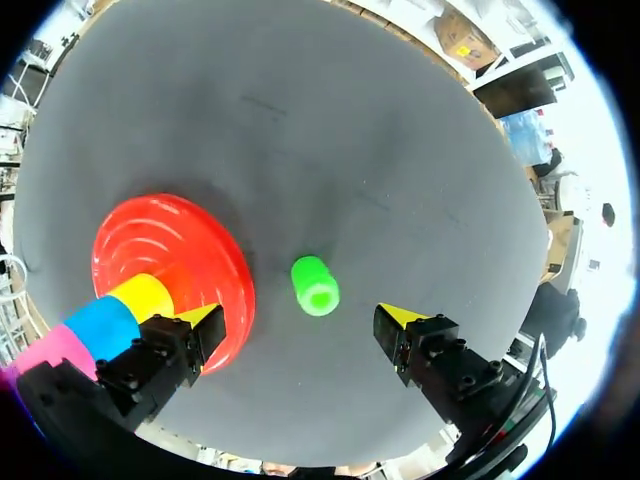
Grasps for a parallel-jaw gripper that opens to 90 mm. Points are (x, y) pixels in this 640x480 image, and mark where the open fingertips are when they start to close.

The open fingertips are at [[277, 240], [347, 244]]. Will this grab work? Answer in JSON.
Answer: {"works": false, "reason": "misses"}

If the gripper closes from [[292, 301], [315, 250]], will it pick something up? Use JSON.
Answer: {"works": true}

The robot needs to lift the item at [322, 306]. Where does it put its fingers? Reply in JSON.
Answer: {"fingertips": [[280, 292], [342, 266]]}

